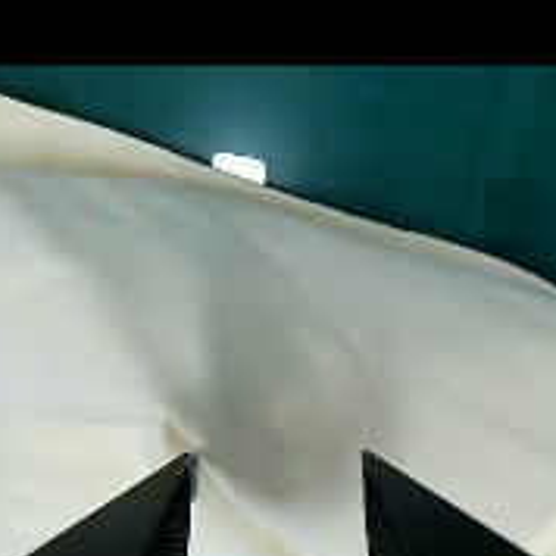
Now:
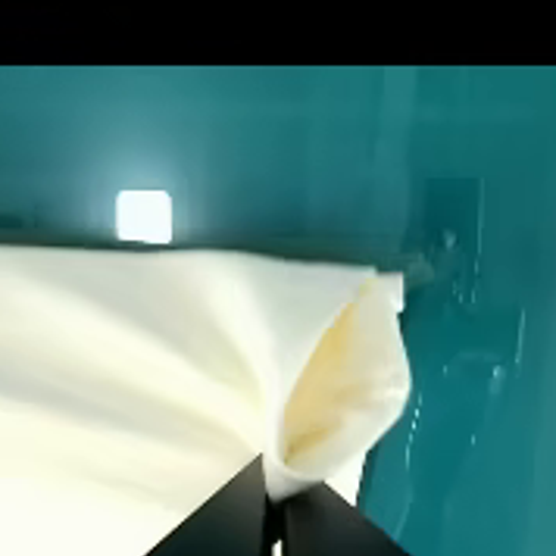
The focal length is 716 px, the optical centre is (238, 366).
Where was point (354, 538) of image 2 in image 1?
on the gripper
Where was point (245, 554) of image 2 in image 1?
on the gripper
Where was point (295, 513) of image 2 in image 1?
on the gripper
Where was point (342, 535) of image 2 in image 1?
on the gripper
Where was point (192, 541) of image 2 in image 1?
on the gripper
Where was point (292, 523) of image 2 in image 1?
on the gripper
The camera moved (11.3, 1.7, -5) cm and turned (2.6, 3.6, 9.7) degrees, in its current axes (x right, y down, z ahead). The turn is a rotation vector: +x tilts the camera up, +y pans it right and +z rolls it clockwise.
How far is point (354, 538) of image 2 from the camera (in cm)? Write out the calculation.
Match in image 1: it moves with the camera, so can't triangulate
Depth by eye ≈ 12.2 cm
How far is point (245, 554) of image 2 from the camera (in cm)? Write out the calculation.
Match in image 1: it moves with the camera, so can't triangulate
Depth by eye ≈ 11.5 cm
